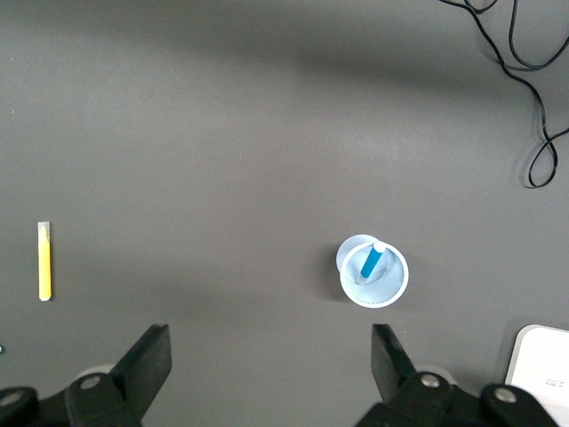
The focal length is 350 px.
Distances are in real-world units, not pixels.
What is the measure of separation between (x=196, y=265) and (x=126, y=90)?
0.985 feet

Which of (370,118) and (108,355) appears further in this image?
(108,355)

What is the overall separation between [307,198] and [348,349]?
25.7 centimetres

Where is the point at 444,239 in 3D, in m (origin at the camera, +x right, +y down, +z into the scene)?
(0.250, 0.040, 0.546)

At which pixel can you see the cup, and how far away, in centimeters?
(382, 285), 51.6 centimeters

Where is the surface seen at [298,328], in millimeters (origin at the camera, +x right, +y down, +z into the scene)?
(19, 187, 565)

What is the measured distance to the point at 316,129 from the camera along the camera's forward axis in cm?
53.8

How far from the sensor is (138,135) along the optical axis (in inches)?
21.51

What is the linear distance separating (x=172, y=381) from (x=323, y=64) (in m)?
0.575

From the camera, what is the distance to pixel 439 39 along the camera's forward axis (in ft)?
1.709

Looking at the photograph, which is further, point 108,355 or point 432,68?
point 108,355

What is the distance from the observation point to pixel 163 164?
0.549m

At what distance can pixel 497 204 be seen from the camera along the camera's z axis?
1.768ft

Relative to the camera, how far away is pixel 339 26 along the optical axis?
0.524 meters

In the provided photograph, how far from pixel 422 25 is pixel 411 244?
1.106ft

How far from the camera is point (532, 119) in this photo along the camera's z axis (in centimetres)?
52.6

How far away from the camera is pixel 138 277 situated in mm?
566
